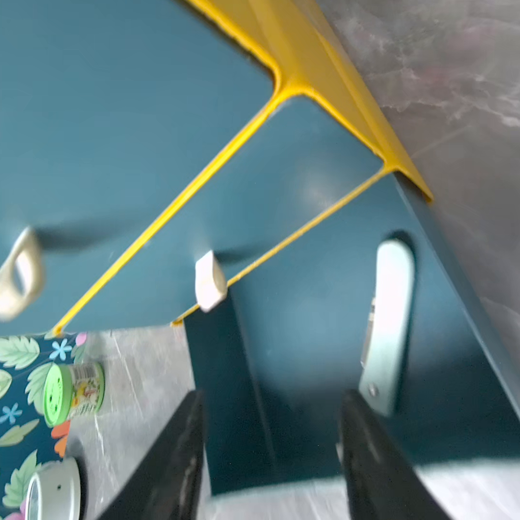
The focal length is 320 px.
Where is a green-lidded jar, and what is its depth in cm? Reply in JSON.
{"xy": [73, 388], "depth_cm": 41.4}
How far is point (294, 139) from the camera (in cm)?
10.6
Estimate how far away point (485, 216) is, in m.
0.19
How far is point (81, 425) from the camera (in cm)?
46.2
